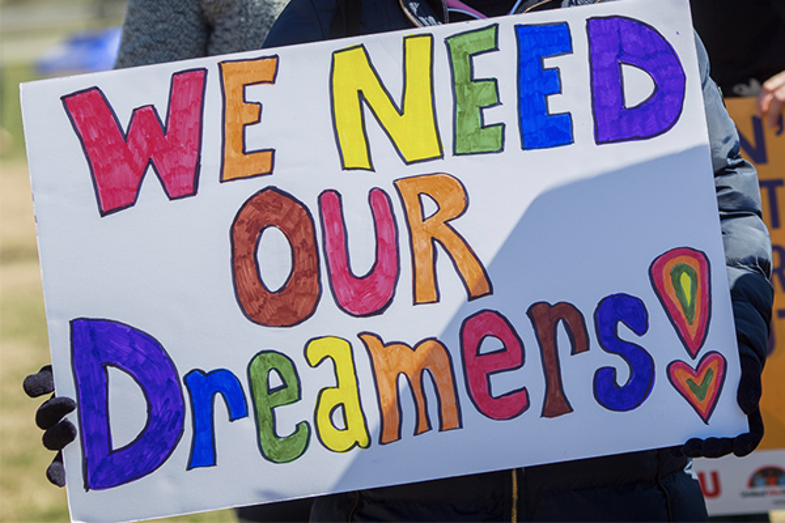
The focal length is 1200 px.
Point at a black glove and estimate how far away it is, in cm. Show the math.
Pixel: (51, 420)
Endpoints: (42, 368), (64, 485)
Size in pixels = √((64 − 42)² + (485 − 368)²) = 119 px
Real size ≈ 13.2 cm
Depth = focal length × real size / size in pixels = 1200 × 13.2 / 119 = 133.1 cm
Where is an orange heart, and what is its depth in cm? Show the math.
Pixel: (700, 382)
Endpoints: (700, 360), (707, 424)
Size in pixels = √((707 − 700)² + (424 − 360)²) = 64 px
Real size ≈ 7.3 cm
Depth = focal length × real size / size in pixels = 1200 × 7.3 / 64 = 136.9 cm
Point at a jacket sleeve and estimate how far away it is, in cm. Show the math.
Pixel: (739, 224)
Endpoints: (697, 38), (763, 362)
Size in pixels = √((763 − 697)² + (362 − 38)²) = 331 px
Real size ≈ 38.4 cm
Depth = focal length × real size / size in pixels = 1200 × 38.4 / 331 = 139.2 cm
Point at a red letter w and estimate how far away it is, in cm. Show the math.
Pixel: (141, 141)
Endpoints: (88, 158), (200, 123)
Size in pixels = √((200 − 88)² + (158 − 123)²) = 117 px
Real size ≈ 13.4 cm
Depth = focal length × real size / size in pixels = 1200 × 13.4 / 117 = 137.4 cm
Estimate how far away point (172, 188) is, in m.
1.36
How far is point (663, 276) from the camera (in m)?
1.36
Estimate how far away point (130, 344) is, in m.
1.35
